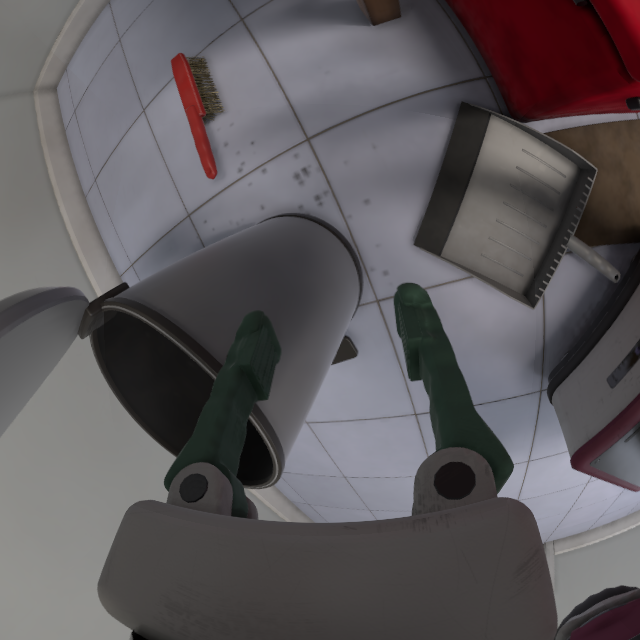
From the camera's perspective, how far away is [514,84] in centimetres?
18.9

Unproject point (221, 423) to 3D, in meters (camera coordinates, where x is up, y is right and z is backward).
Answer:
(-0.034, -0.033, -0.083)

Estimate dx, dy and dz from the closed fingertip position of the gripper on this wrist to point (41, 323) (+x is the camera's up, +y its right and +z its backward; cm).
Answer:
(0.0, -16.8, 3.5)

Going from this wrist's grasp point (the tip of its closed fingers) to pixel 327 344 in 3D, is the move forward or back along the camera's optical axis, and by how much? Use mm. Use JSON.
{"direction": "forward", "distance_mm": 164}

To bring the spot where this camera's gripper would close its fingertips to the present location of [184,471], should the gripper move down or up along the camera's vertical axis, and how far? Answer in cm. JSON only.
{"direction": "down", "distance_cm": 4.1}

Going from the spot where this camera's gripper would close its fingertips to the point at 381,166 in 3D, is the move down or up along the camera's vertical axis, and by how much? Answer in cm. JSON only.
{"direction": "up", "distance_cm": 23.5}

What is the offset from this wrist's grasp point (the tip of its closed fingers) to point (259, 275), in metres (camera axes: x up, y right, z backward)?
(0.043, -0.063, -0.113)

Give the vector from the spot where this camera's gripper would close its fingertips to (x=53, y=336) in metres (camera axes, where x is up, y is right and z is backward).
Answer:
(-0.010, -0.206, 0.000)

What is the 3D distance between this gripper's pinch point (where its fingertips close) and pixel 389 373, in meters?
0.455

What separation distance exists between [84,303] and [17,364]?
2.83 inches

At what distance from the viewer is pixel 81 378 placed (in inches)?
21.25

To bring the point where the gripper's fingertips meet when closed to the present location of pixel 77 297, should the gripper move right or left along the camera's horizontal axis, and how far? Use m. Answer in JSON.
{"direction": "left", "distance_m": 0.169}

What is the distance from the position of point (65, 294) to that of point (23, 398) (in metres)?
0.174

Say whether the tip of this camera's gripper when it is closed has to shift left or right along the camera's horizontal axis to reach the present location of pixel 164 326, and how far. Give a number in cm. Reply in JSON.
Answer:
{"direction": "left", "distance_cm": 10.7}

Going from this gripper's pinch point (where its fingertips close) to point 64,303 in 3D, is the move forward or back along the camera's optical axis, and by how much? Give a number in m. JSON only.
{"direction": "back", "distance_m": 0.020}

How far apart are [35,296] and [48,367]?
165mm

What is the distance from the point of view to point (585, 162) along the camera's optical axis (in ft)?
0.668

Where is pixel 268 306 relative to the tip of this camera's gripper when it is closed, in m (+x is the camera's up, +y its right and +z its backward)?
(0.014, -0.051, -0.094)

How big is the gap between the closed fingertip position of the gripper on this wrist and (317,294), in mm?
166

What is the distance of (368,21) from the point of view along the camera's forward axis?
9.28 inches
